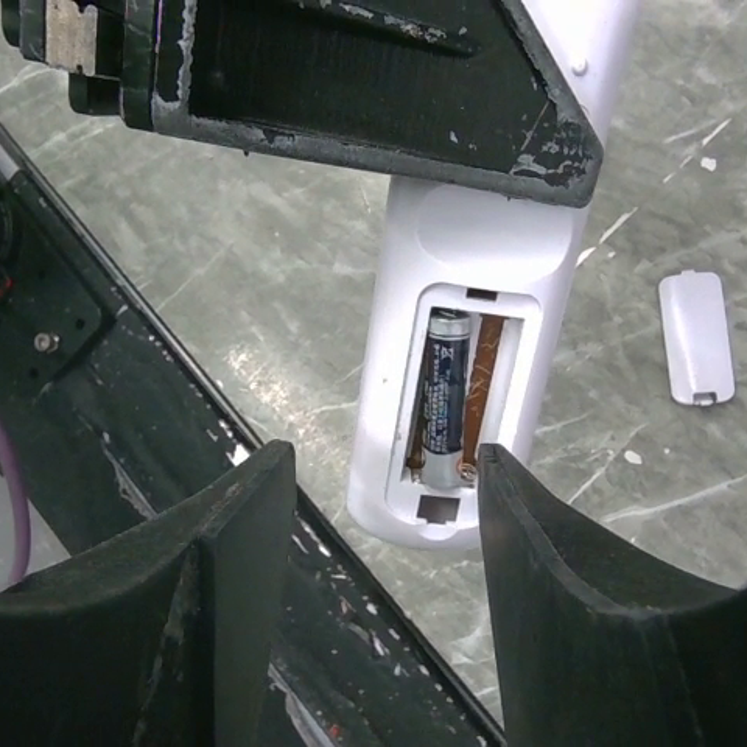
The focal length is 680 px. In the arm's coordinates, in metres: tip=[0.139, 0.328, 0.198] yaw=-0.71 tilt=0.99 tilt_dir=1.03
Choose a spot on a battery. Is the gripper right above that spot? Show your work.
Battery: pixel (447, 326)
Going straight down, the gripper lands at: (397, 453)
Offset right in the image ≈ 0.015 m
Offset up in the image ≈ 0.029 m
Image right, in the arm's axes = (cos(yaw), sin(yaw)) = (cos(-0.71), sin(-0.71)) = (0.758, -0.652)
Image up, in the arm's axes = (-sin(yaw), cos(yaw)) = (0.652, 0.758)
Move = offset right × image right + offset up × image up = 0.015 × (0.758, -0.652) + 0.029 × (0.652, 0.758) = (0.030, 0.012) m
Target = tip + move = (0.139, 0.328) + (0.030, 0.012) = (0.169, 0.340) m
Distance to move = √(0.030² + 0.012²) = 0.032 m
Lined up (within 0.02 m)? 0.032 ≥ 0.02, so no
